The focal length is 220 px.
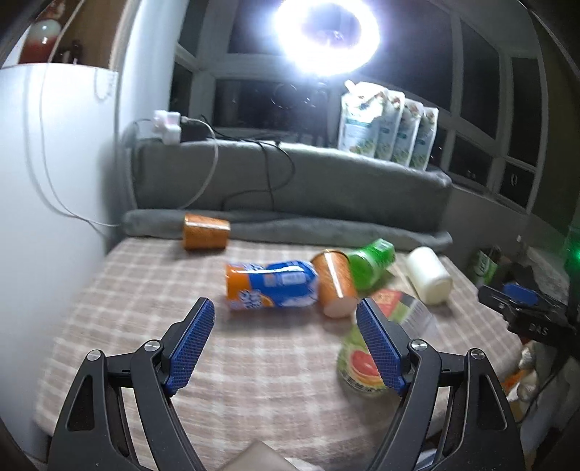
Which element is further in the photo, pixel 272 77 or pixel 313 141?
pixel 272 77

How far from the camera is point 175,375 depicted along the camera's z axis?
6.2 cm

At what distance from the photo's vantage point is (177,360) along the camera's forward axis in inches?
2.59

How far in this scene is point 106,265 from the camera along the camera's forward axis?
1.039ft

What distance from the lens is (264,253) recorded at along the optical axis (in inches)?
16.93

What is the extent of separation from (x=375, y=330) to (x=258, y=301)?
207 mm

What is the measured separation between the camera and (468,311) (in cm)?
31.4

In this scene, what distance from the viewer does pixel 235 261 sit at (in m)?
0.393

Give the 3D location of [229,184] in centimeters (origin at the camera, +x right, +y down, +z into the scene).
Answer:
(-11.8, -11.9, 44.6)

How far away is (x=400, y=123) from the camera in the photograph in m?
0.520

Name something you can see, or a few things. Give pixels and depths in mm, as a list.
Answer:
- orange cup (335,284): 287 mm
- blue-orange can (270,286): 275 mm
- checked cloth (145,290): 290 mm
- white jar (430,275): 319 mm

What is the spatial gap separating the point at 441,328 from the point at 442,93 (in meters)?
1.534

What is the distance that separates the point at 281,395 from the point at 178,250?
320mm

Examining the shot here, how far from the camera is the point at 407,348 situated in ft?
0.227

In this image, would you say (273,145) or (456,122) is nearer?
(273,145)

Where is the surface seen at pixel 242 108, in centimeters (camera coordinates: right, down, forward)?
(-23.2, -71.1, 103.2)

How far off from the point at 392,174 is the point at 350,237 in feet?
0.589

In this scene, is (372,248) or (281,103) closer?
(372,248)
